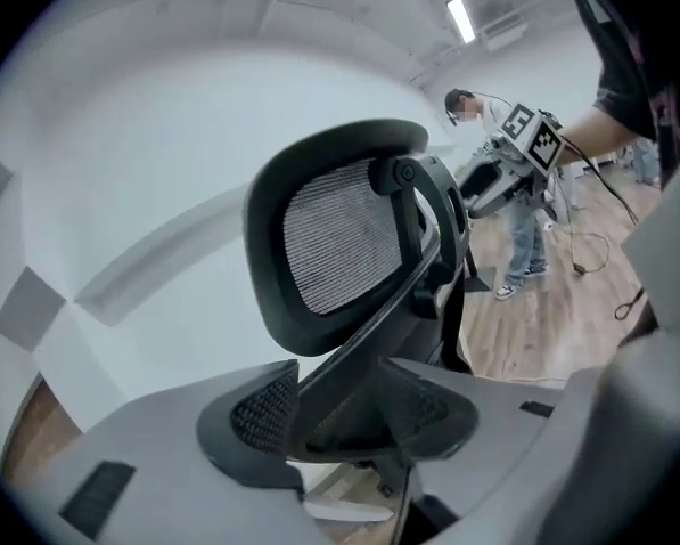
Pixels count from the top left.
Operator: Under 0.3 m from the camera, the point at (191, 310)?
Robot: No.
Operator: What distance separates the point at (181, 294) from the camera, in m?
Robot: The depth is 0.576 m.
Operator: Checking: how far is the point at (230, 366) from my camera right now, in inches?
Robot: 25.4 in.
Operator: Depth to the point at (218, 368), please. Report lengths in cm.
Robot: 61.3 cm from the camera.
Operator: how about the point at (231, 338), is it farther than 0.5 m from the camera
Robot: Yes.
